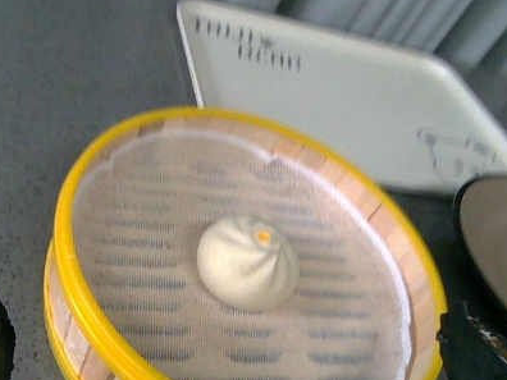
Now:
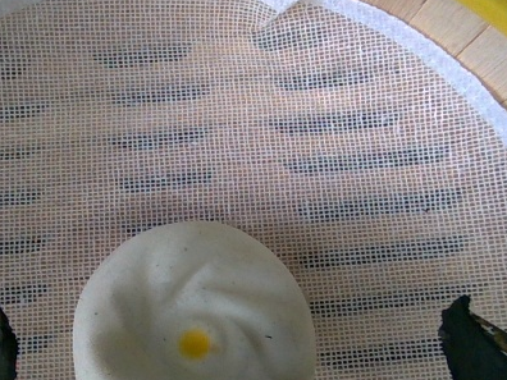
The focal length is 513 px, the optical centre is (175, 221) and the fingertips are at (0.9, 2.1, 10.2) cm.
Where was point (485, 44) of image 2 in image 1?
[345, 180]
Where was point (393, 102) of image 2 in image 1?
[312, 204]
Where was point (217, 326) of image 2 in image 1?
[270, 234]
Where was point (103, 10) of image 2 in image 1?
[198, 148]
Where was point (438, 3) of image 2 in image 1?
[328, 164]
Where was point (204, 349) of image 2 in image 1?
[267, 239]
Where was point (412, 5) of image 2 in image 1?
[318, 166]
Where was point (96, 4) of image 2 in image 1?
[196, 145]
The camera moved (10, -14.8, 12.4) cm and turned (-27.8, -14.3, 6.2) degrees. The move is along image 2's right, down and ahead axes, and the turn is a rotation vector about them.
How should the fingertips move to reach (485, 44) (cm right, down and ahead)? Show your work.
In image 1: (345, 180)
Lens distortion: small
Corrected for the turn = (345, 180) rotated by (27.8, 14.3, -6.2) degrees = (538, -170)
Disparity in y = -170 - 44 = -214 px
Pixels from centre = -170 - 221 = -391 px
Depth = (focal length × move down - pixels from centre × move ahead) / disparity = (513 × (-14.8) - (-391) × 12.4) / (-214) = (-7592.4 - (-4848.4)) / (-214) = -2744 / (-214) = 12.8 cm
Right of the camera = (x - centre x) × depth / focal length = (485 - 175) × 12.8 / 513 = 7.7 cm
Down from the camera = (y - centre y) × depth / focal length = (44 - 221) × 12.8 / 513 = -4.4 cm
From the fingertips = (right, down, depth) - fingertips = (7.7, -4.4, 12.8) - (0.9, 2.1, 10.2) = (6.8, -6.5, 2.6) cm
Between the fingers? no
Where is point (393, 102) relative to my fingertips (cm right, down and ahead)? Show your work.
In image 1: (312, 204)
Lens distortion: small
Corrected for the turn = (312, 204) rotated by (27.8, 14.3, -6.2) degrees = (484, -122)
Disparity in y = -122 - 102 = -224 px
Pixels from centre = -122 - 221 = -343 px
Depth = (focal length × move down - pixels from centre × move ahead) / disparity = (513 × (-14.8) - (-343) × 12.4) / (-224) = (-7592.4 - (-4253.2)) / (-224) = -3339.2 / (-224) = 14.9 cm
Right of the camera = (x - centre x) × depth / focal length = (393 - 175) × 14.9 / 513 = 6.3 cm
Down from the camera = (y - centre y) × depth / focal length = (102 - 221) × 14.9 / 513 = -3.5 cm
From the fingertips = (right, down, depth) - fingertips = (6.3, -3.5, 14.9) - (0.9, 2.1, 10.2) = (5.4, -5.6, 4.7) cm
Between the fingers? no
